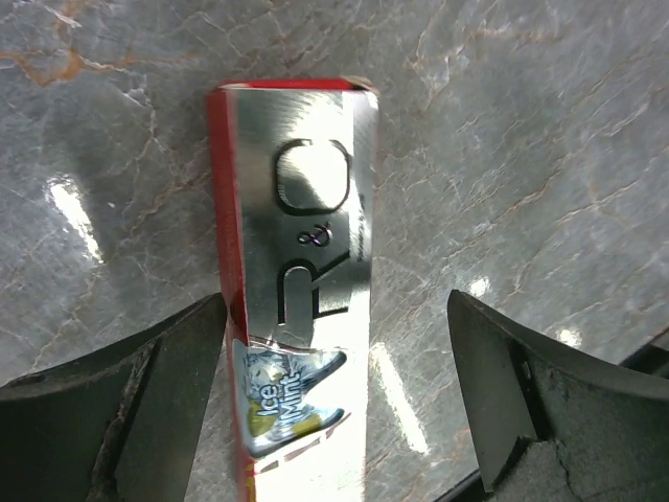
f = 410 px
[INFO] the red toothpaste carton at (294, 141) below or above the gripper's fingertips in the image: Above.
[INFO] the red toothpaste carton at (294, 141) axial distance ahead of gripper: 21 mm.
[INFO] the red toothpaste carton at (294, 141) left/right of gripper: Left.
